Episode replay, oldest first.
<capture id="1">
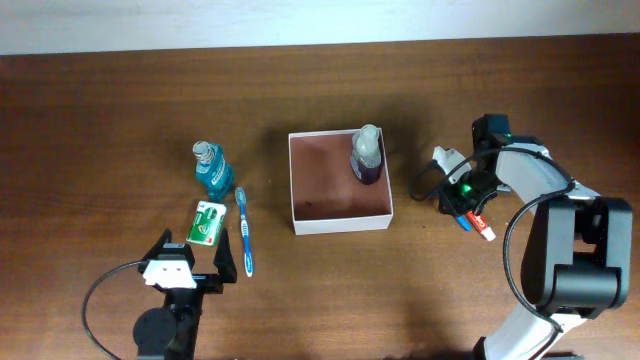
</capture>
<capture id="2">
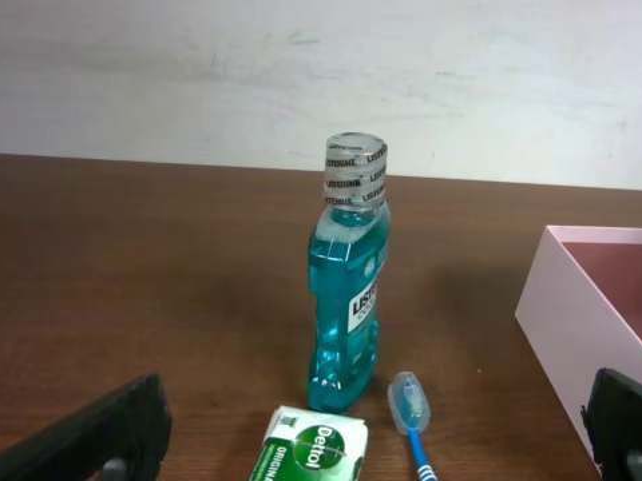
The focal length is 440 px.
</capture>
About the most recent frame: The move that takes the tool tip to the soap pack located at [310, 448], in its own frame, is 37 mm left, 125 mm down and 85 mm forward.
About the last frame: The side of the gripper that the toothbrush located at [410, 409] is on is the right.
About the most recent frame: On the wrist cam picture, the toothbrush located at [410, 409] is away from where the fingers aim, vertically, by 141 mm down.
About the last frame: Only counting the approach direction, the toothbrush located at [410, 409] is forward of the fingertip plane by 126 mm.
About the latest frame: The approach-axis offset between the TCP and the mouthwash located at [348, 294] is 125 mm.
